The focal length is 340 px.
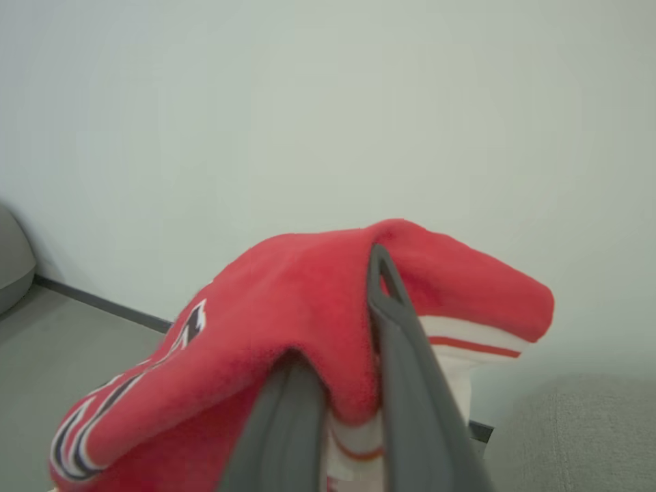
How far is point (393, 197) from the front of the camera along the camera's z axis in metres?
0.46

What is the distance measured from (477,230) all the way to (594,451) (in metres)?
0.25

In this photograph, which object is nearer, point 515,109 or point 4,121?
point 515,109

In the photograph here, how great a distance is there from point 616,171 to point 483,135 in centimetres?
13.9

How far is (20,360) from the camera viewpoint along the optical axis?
31.32 inches

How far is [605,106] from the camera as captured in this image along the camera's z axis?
32.0 centimetres

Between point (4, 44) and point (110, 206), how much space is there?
1.194 feet

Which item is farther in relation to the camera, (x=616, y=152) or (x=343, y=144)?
(x=343, y=144)

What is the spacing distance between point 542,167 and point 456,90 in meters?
0.13

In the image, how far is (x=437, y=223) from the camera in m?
0.45

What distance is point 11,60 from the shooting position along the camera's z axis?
0.66 metres

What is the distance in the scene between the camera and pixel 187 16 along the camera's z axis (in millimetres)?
468

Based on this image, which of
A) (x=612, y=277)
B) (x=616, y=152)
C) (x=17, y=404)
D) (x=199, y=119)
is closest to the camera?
(x=616, y=152)

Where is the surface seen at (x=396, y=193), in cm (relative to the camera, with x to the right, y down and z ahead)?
(9.3, -7.1, 45.7)

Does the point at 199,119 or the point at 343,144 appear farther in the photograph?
the point at 199,119

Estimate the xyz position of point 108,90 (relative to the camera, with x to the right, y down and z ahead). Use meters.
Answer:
(-0.379, -0.270, 0.592)

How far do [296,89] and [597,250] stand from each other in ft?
1.37

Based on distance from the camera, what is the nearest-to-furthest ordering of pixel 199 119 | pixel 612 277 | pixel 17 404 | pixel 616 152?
1. pixel 616 152
2. pixel 612 277
3. pixel 199 119
4. pixel 17 404

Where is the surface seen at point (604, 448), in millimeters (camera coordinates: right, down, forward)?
(230, 169, 270)

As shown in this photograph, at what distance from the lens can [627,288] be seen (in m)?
0.39

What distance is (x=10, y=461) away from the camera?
0.59 metres

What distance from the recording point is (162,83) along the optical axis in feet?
1.76

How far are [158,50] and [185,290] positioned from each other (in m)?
0.47
